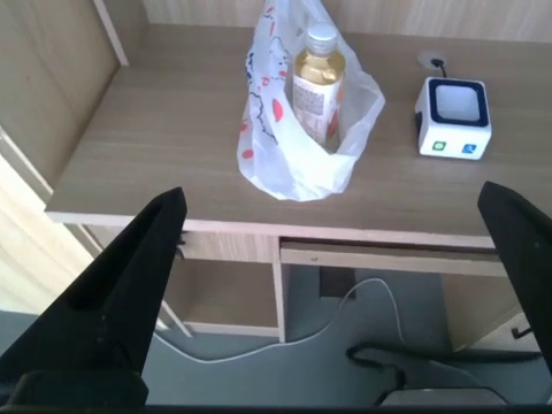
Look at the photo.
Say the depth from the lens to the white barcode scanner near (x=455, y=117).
0.560 meters

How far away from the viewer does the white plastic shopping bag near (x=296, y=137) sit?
0.469 meters

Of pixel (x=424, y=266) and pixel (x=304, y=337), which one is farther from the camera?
pixel (x=304, y=337)

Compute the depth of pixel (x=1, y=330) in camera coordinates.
1.171 meters

